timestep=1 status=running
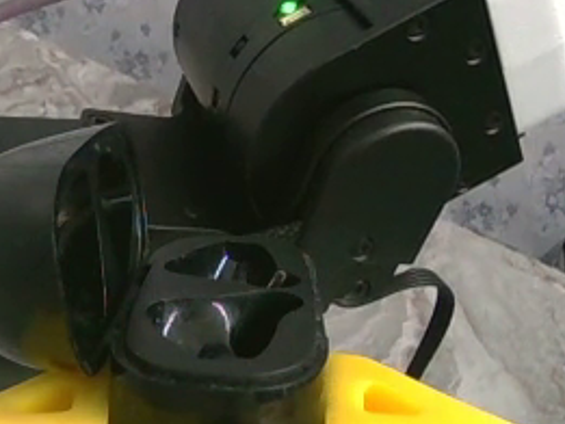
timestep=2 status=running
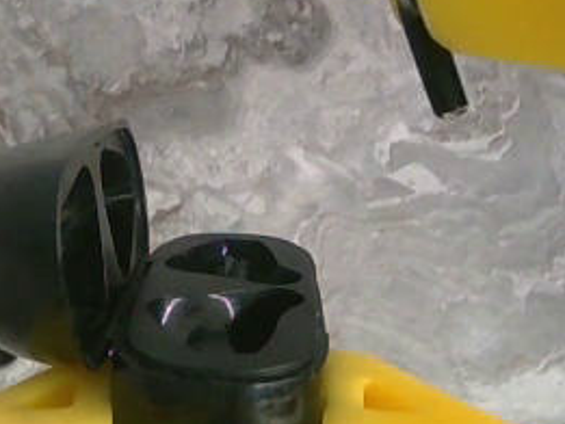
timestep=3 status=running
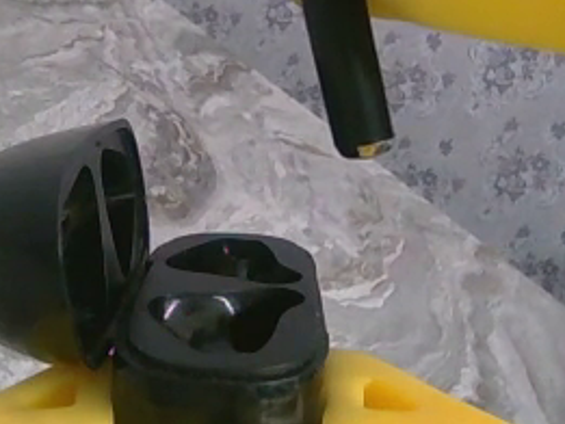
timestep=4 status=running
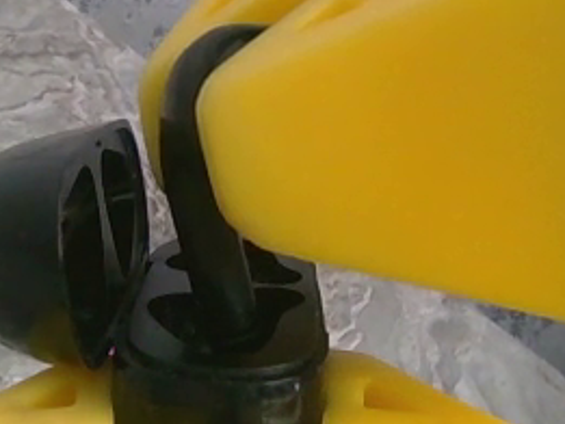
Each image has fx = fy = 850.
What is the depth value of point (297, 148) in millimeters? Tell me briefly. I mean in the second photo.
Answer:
398 millimetres.
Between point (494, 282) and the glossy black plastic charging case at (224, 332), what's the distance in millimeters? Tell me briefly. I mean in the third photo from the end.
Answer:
Approximately 341 millimetres.
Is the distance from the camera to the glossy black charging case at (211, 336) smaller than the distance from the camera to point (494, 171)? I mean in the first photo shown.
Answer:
yep
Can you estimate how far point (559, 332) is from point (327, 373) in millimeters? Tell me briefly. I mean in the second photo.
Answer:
Best guess: 346 millimetres.
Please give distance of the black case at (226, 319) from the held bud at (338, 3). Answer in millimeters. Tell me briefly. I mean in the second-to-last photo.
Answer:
Roughly 33 millimetres.
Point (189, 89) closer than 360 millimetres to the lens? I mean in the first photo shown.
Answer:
yep
